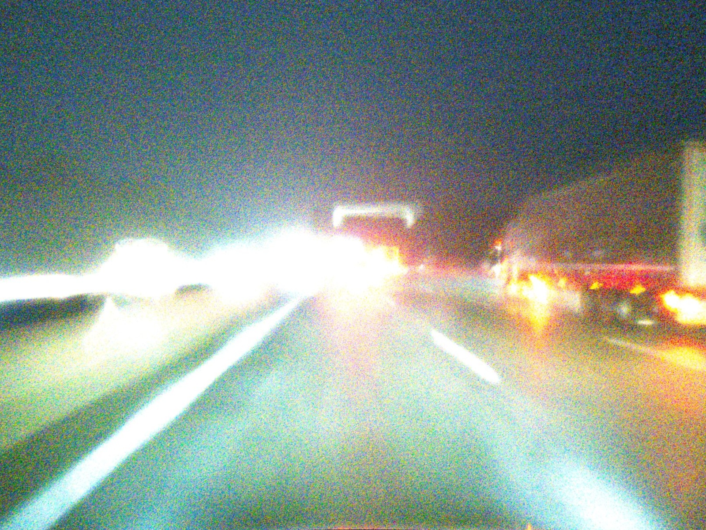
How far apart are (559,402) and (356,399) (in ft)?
7.12

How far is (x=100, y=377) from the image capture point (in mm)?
8195

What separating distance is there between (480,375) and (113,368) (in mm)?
4803

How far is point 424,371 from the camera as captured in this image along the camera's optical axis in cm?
994

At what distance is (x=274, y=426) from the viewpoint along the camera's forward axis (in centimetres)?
660

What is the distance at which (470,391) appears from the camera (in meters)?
8.38

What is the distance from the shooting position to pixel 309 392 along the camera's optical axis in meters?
8.19

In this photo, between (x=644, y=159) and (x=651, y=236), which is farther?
(x=644, y=159)

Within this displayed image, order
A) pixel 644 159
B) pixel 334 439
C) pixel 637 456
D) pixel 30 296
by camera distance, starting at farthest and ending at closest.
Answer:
1. pixel 644 159
2. pixel 30 296
3. pixel 334 439
4. pixel 637 456

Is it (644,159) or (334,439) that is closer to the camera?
(334,439)

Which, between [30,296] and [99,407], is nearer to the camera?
[99,407]

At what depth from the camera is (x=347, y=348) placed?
12402mm

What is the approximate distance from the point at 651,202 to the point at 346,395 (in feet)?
27.8

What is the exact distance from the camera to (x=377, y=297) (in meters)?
30.7

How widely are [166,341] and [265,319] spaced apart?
695 centimetres

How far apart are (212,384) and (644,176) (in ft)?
39.4

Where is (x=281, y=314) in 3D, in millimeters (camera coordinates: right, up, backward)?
(-2017, -1318, -20050)

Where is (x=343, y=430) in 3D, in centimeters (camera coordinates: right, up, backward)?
(-9, -143, -648)

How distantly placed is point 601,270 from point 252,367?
12.2 meters

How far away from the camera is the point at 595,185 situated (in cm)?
1919

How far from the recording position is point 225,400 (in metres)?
7.66

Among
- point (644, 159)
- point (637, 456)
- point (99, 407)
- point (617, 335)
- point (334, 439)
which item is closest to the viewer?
point (637, 456)

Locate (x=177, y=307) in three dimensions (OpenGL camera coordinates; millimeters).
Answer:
(-3129, -721, -12703)
